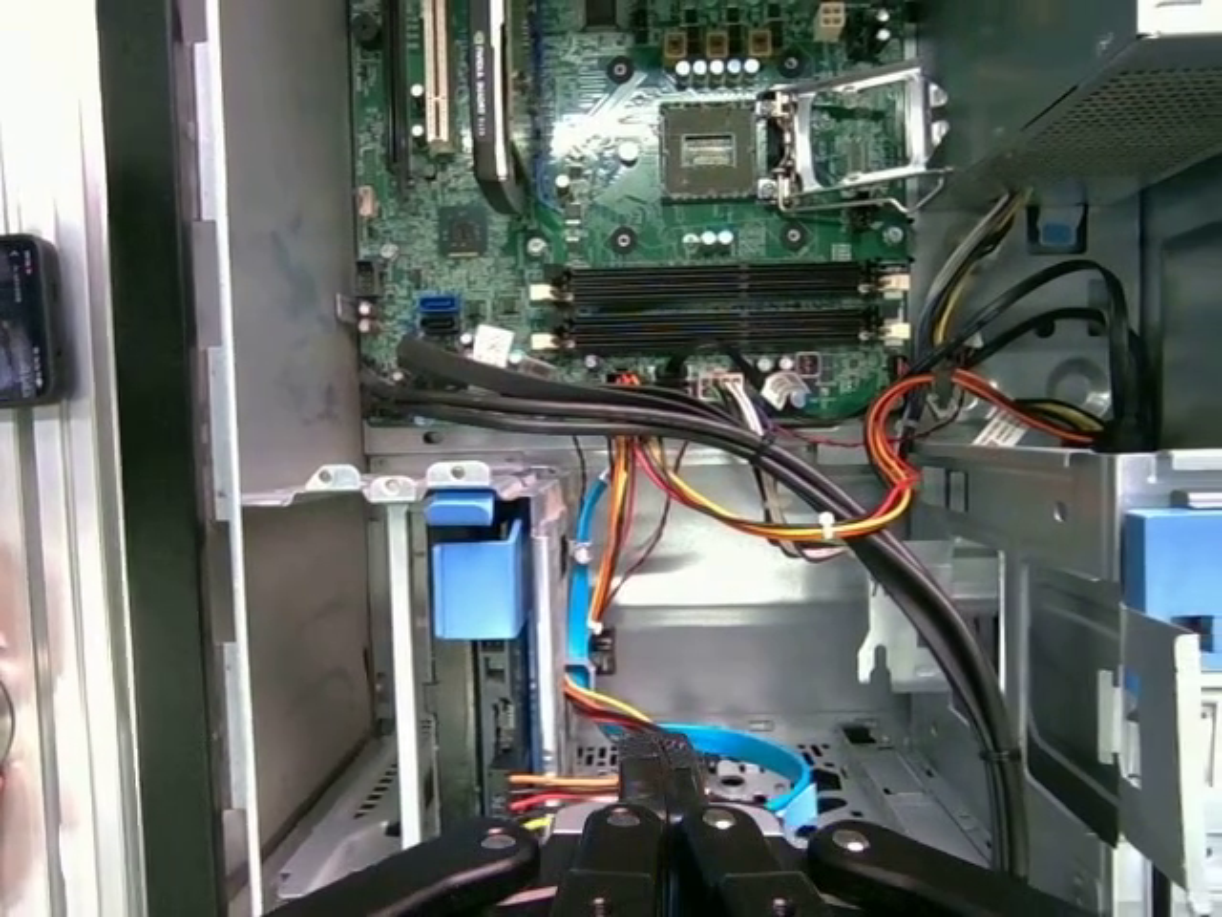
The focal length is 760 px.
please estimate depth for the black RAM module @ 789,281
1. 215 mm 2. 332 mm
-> 2
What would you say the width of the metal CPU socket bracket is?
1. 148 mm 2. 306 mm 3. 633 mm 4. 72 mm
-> 4
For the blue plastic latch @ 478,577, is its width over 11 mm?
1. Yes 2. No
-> 1
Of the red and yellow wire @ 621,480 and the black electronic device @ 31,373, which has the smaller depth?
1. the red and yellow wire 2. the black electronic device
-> 1
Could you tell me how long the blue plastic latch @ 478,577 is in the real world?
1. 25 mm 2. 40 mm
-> 2
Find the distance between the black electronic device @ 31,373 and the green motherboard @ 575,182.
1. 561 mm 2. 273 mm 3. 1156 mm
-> 2
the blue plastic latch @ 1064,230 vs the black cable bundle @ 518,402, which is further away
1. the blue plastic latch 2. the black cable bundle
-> 1
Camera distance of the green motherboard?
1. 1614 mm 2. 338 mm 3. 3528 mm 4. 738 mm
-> 2
